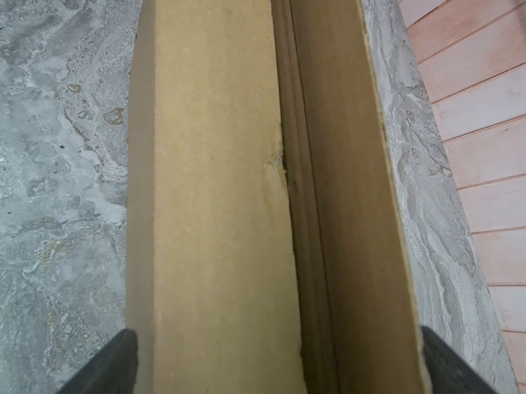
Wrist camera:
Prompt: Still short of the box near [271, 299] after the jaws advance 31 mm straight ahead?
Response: No.

